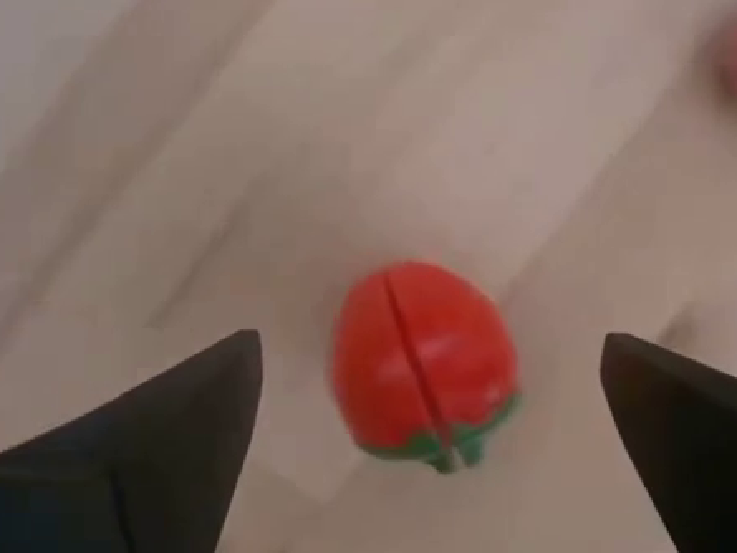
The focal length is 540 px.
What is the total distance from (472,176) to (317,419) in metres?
0.080

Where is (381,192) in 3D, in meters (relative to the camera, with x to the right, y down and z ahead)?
(0.004, -0.022, 0.143)

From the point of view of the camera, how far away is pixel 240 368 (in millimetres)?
99

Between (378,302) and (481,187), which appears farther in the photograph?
(481,187)

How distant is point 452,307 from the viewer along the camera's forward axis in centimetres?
12.4

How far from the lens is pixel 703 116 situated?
0.151 meters

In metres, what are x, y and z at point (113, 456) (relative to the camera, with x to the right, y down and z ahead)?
(-0.029, 0.021, 0.061)

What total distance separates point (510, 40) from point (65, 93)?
0.113m

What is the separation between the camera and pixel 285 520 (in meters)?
0.154

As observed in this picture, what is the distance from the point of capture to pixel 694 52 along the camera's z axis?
148 mm

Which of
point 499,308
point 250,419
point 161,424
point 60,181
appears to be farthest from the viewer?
point 499,308

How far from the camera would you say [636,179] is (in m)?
0.152

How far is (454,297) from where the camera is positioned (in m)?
0.126

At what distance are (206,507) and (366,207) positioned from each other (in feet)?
0.274

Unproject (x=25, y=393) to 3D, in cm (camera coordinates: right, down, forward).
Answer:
(-8.9, 3.0, 13.9)

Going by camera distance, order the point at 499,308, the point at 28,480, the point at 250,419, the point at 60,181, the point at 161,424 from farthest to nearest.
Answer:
the point at 499,308 → the point at 60,181 → the point at 250,419 → the point at 161,424 → the point at 28,480

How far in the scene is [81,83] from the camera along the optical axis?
12.9 cm

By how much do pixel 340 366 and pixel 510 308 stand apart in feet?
0.189

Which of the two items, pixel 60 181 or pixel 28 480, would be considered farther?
pixel 60 181

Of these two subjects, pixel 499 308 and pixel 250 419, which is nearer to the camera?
pixel 250 419

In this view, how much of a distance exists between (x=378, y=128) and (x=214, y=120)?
1.63 inches

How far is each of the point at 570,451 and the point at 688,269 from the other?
2.57 inches

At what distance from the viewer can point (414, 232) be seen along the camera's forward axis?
146 mm
